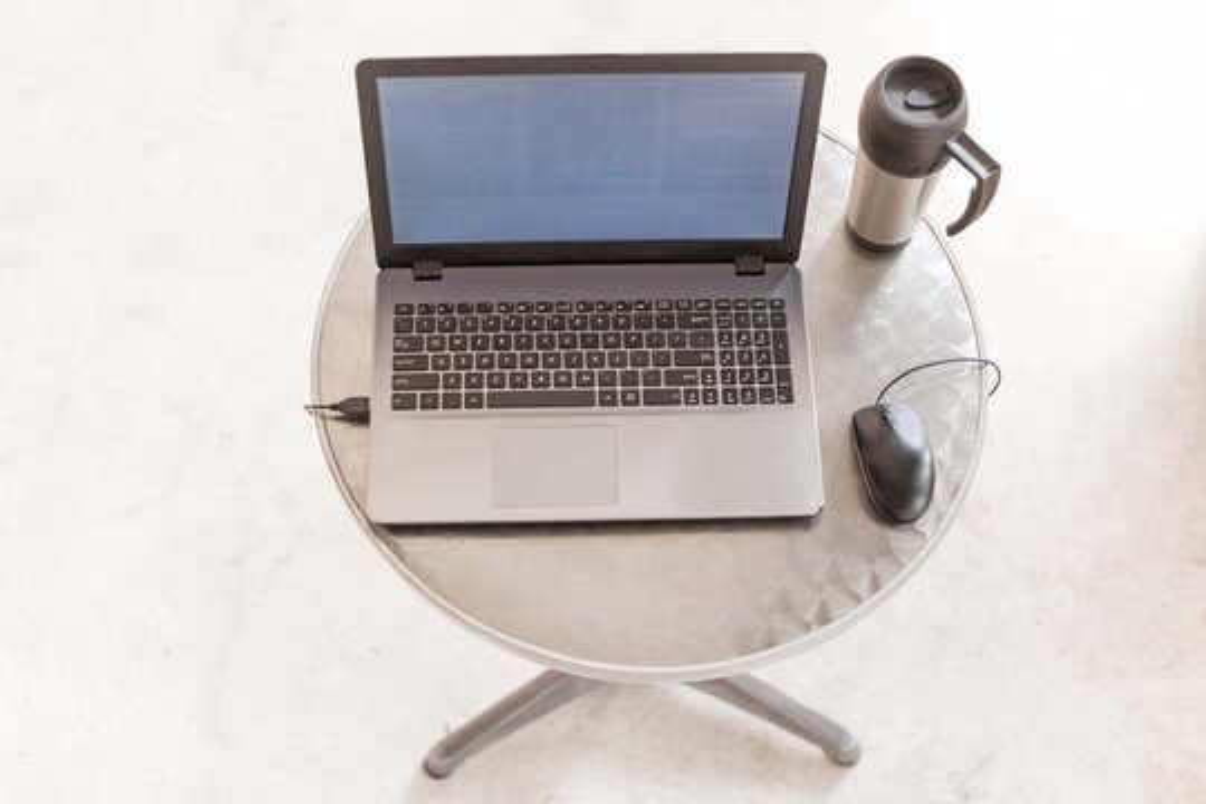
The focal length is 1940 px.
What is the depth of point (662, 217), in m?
1.602
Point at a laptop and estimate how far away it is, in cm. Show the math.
Position in the image: (590, 286)
Edges: (590, 59), (590, 519)
Apparent size = 519 − 59 = 460 px
Physical size ≈ 37.4 cm
Distance from the camera = focal length × physical size ÷ apparent size = 1940 × 37.4 ÷ 460 = 157.7 cm
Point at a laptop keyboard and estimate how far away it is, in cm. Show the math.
Position in the image: (592, 353)
Edges: (396, 358), (789, 353)
Apparent size = √((789 − 396)² + (358 − 353)²) = 393 px
Physical size ≈ 32.3 cm
Distance from the camera = focal length × physical size ÷ apparent size = 1940 × 32.3 ÷ 393 = 159.4 cm
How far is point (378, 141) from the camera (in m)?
1.539
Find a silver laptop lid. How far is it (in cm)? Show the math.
Position in the image: (590, 157)
Edges: (367, 161), (809, 152)
Apparent size = √((809 − 367)² + (161 − 152)²) = 442 px
Physical size ≈ 35.6 cm
Distance from the camera = focal length × physical size ÷ apparent size = 1940 × 35.6 ÷ 442 = 156.3 cm
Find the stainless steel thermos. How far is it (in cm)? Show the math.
Position in the image: (912, 152)
Edges: (889, 249), (932, 59)
Apparent size = √((932 − 889)² + (249 − 59)²) = 195 px
Physical size ≈ 15.9 cm
Distance from the camera = focal length × physical size ÷ apparent size = 1940 × 15.9 ÷ 195 = 158.2 cm
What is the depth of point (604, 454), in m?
1.555
